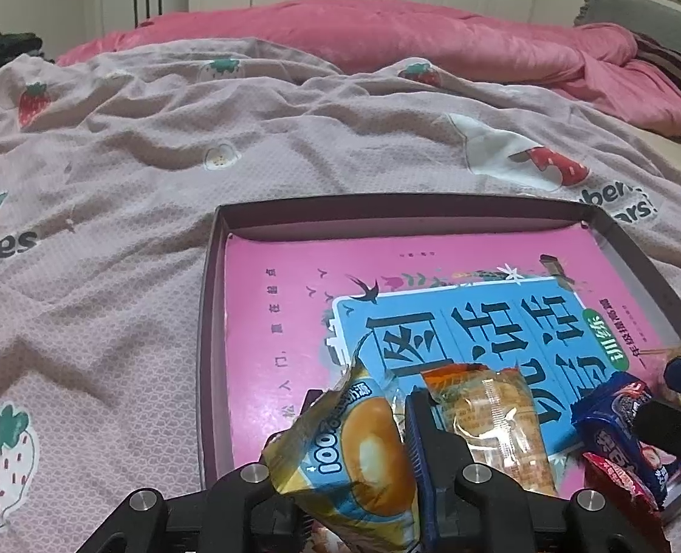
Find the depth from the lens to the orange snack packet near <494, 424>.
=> 129 millimetres
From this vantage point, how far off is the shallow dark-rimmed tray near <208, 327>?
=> 156 millimetres
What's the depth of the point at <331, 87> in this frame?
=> 425 millimetres
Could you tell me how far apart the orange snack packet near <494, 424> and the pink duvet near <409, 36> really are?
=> 641 millimetres
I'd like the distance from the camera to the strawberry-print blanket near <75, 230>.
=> 216 millimetres
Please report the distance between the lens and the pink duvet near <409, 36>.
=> 551 millimetres
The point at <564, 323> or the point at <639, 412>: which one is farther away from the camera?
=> the point at <564, 323>
